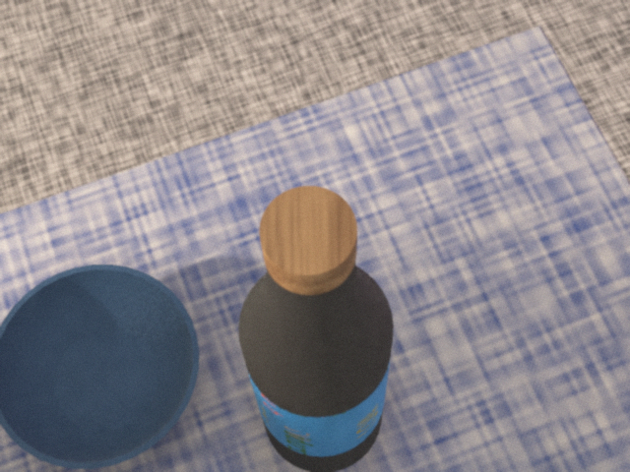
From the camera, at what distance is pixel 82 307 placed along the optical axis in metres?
0.544

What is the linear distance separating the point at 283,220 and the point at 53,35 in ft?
4.615

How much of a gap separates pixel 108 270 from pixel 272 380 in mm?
168

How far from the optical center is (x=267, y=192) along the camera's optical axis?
58.3cm

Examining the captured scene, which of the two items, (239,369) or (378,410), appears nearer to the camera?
(378,410)

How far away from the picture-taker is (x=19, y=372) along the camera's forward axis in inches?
20.74

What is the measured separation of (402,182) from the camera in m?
0.583

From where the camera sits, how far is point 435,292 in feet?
1.826

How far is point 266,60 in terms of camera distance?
1607 millimetres

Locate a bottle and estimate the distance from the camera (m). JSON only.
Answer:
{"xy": [316, 333], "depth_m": 0.363}

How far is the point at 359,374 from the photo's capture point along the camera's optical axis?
389 mm

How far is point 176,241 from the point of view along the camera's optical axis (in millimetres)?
572

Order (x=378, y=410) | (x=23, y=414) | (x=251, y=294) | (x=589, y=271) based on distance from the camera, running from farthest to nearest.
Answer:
(x=589, y=271) → (x=23, y=414) → (x=378, y=410) → (x=251, y=294)

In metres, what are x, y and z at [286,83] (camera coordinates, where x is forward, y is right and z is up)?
(1.590, -0.043, 0.232)

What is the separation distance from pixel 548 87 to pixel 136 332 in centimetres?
27.2

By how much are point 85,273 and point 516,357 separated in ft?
0.737

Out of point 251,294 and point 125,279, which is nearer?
point 251,294

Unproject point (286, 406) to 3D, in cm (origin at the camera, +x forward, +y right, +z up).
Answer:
(40.9, -1.1, -6.7)
